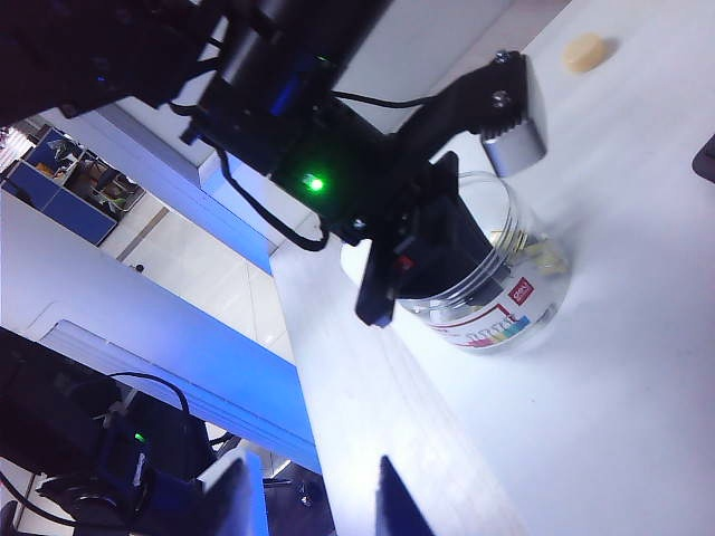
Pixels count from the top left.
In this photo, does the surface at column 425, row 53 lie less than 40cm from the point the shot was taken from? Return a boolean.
false
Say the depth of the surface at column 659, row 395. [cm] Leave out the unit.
24.1
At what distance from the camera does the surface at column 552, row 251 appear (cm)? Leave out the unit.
30.1
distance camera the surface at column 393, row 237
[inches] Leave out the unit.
10.0
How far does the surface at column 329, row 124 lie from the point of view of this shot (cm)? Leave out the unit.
25.4
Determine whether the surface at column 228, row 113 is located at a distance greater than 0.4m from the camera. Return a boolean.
false
